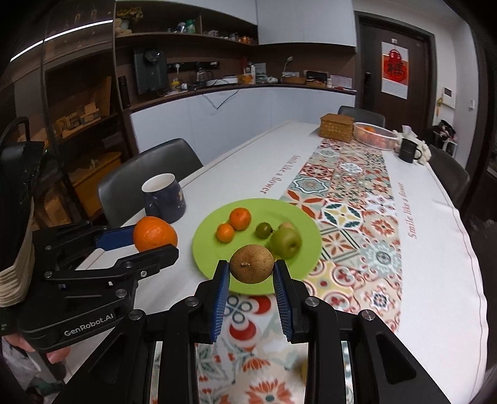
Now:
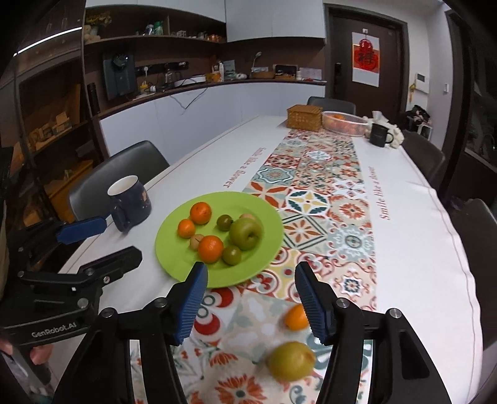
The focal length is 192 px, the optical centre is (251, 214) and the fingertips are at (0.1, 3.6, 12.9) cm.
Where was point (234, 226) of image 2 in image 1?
[276, 235]
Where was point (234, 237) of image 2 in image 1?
[276, 246]
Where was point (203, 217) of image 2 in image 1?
[243, 223]
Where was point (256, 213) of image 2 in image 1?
[294, 223]
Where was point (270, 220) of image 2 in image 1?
[308, 231]
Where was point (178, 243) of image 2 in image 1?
[216, 247]
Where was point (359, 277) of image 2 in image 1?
[387, 293]
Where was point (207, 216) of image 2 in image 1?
[247, 222]
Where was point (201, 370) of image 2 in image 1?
[233, 374]
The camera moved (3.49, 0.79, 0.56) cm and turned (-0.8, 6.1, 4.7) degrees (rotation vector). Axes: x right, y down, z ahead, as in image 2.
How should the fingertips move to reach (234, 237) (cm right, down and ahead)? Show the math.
Same point in image 1: (276, 246)
Lens distortion: small
Corrected for the turn = (276, 246) rotated by (0.8, -6.1, -4.7) degrees = (258, 242)
Shift in x = 258 - 234 = 24 px
Pixels from centre = 258 - 251 = 7 px
Depth = (focal length * move right - pixels from centre * move ahead) / shift = (192 * 3.49 - 7 * 0.56) / 24 = (670.08 - 3.92) / 24 = 666.16 / 24 = 27.8 cm
Right of the camera = (x - centre x) * depth / focal length = (234 - 251) * 27.8 / 192 = -2.5 cm
Down from the camera = (y - centre y) * depth / focal length = (237 - 214) * 27.8 / 192 = 3.3 cm
From the fingertips = (right, down, depth) - fingertips = (-2.5, 3.3, 27.8) - (0.1, 3.6, 12.9) = (-2.6, -0.3, 14.9) cm
If I closed now, would that point be between the fingertips? no
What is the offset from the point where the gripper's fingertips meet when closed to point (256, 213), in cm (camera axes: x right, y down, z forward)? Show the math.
Same point in image 1: (294, 223)
Lens distortion: too large to triangulate
Estimated depth ~ 35.0 cm
Right of the camera = (x - centre x) * depth / focal length = (256 - 251) * 35.0 / 192 = 0.9 cm
Down from the camera = (y - centre y) * depth / focal length = (213 - 214) * 35.0 / 192 = -0.2 cm
From the fingertips = (right, down, depth) - fingertips = (0.9, -0.2, 35.0) - (0.1, 3.6, 12.9) = (0.8, -3.8, 22.1) cm
If I closed now, would that point be between the fingertips? no
